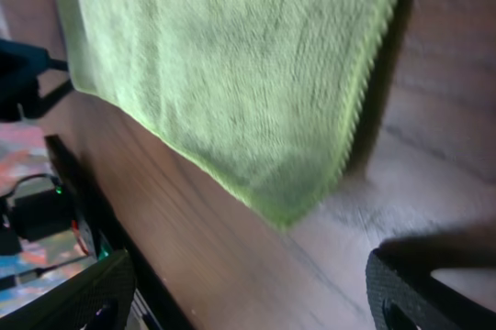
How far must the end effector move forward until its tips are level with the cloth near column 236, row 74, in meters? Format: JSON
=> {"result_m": 0.054}
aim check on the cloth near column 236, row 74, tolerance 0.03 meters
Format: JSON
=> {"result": false}
